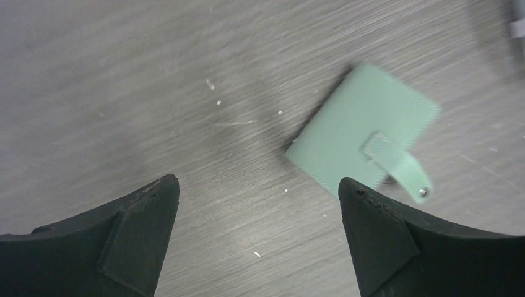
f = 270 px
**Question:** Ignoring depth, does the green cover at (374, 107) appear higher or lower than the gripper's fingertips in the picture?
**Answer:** higher

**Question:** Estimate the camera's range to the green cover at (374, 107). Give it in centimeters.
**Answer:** 21.8 centimetres

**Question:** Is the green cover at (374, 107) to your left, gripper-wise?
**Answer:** no

